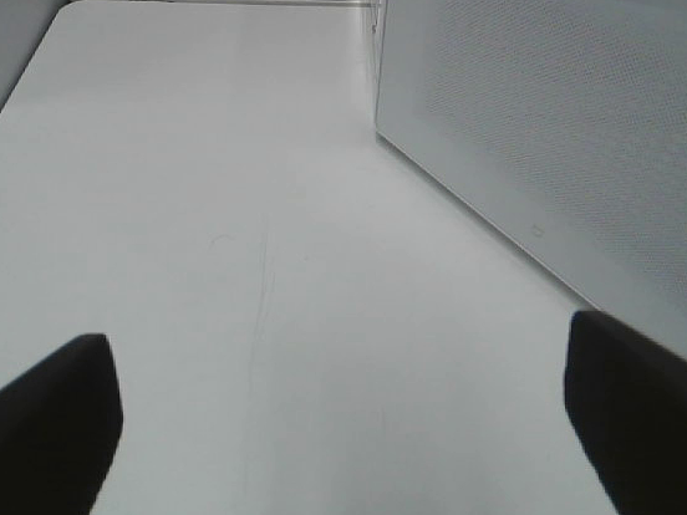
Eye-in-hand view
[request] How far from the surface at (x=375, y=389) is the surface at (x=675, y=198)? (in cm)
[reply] 20.4 centimeters.
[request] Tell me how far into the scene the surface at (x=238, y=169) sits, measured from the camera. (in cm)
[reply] 51.4 centimeters.
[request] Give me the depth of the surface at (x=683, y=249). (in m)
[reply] 0.340 meters.
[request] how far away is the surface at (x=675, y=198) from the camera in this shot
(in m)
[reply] 0.329 meters.
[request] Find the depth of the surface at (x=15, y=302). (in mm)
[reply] 426 millimeters.
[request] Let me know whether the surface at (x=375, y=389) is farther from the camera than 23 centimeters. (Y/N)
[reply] Y.
